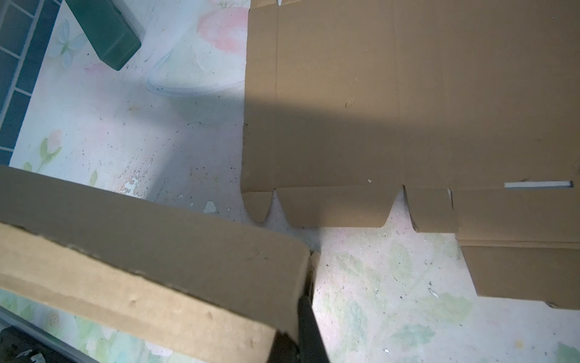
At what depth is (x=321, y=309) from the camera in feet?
0.811

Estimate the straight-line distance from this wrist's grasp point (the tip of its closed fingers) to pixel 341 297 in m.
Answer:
0.174

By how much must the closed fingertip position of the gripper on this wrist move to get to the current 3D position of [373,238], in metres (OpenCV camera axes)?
(0.094, 0.004, 0.150)

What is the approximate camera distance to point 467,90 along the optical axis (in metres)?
0.242

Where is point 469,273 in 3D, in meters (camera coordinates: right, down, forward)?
(0.187, 0.084, 0.219)

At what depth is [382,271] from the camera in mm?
238

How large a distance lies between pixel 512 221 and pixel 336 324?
0.706ft

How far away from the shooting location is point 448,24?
0.842 feet

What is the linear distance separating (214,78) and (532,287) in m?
0.453

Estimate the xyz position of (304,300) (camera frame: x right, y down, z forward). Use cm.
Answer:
(0.4, 4.6, 9.0)

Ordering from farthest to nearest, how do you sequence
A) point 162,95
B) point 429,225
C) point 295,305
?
point 162,95
point 429,225
point 295,305

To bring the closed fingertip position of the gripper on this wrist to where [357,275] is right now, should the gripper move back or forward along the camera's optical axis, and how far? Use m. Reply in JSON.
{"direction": "forward", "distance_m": 0.149}

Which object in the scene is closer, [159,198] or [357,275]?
[357,275]

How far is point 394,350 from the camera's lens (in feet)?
0.739

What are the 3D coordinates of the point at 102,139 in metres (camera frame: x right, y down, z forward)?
(-0.347, -0.085, 0.369)

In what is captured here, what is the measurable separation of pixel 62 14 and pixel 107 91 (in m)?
0.243

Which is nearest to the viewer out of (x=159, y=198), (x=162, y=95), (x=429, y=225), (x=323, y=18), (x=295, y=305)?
(x=295, y=305)

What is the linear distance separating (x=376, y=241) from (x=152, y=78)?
43.9 cm

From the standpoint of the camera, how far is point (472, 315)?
21.4 centimetres

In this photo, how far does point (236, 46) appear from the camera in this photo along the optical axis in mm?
328

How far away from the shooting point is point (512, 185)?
220mm

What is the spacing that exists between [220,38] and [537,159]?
1.470 ft

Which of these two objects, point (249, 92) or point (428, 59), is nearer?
point (428, 59)

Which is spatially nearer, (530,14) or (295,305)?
(295,305)

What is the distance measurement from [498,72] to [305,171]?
247mm

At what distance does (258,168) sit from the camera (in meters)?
0.289

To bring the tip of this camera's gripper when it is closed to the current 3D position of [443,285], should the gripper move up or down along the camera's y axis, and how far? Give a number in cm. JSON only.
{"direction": "down", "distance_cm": 4.7}
